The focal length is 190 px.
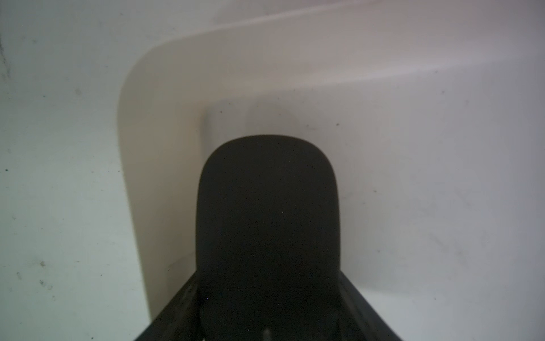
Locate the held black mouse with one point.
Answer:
(266, 206)

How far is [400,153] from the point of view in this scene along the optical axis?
8.9 centimetres

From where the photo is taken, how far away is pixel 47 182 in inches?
5.08

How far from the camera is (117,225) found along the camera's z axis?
12.4 cm

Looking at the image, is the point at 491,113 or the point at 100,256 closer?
the point at 491,113

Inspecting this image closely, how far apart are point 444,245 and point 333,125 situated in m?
0.08

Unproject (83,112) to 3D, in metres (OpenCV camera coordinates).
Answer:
(-0.115, -0.032, 0.117)

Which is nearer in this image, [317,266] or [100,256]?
[317,266]

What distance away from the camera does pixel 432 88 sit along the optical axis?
81mm

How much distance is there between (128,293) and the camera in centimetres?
13.1

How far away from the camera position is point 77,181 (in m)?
0.12

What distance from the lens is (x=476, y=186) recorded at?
8.6 cm

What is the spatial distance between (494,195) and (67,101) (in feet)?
0.77

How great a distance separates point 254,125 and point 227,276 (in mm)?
65

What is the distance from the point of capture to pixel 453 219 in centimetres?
8.9

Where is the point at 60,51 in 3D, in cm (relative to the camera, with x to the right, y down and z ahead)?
(-12.7, -6.6, 11.5)
